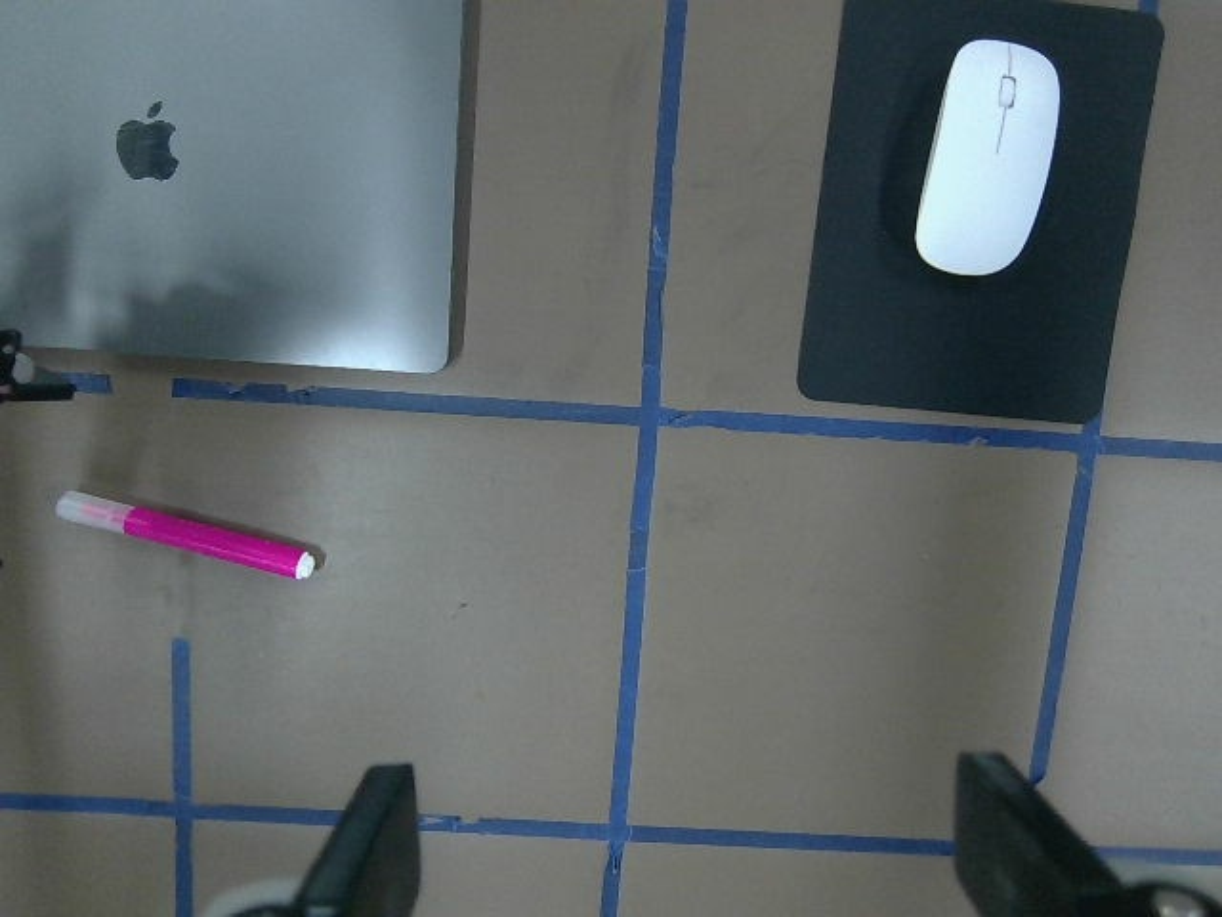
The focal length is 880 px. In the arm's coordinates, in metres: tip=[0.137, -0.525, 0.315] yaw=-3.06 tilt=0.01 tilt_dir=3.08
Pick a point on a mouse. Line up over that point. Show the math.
Mouse: at (995, 134)
Going straight down, the gripper lands at: (634, 510)
Offset right in the image ≈ 0.177 m
Offset up in the image ≈ 0.186 m
Image right, in the arm's axes = (cos(yaw), sin(yaw)) = (cos(-3.06), sin(-3.06)) = (-0.997, -0.082)
Image up, in the arm's axes = (-sin(yaw), cos(yaw)) = (0.082, -0.997)
Move = offset right × image right + offset up × image up = 0.177 × (-0.997, -0.082) + 0.186 × (0.082, -0.997) = (-0.161, -0.200) m
Target = tip + move = (0.137, -0.525) + (-0.161, -0.200) = (-0.024, -0.725) m
Length of the move = √((-0.161)² + (-0.200)²) = 0.257 m
Lined up to begin with (within 0.02 m)? 0.257 ≥ 0.02, so no
